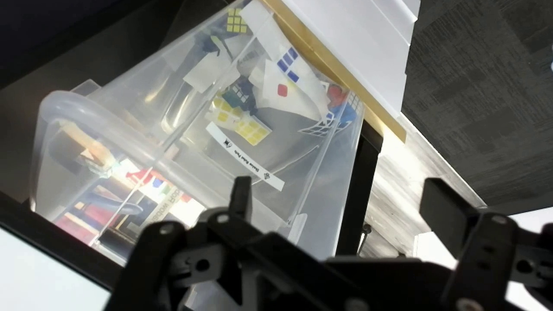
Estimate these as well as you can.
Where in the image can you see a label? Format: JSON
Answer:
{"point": [243, 156]}
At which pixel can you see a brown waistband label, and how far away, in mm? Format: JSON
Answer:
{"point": null, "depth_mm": null}
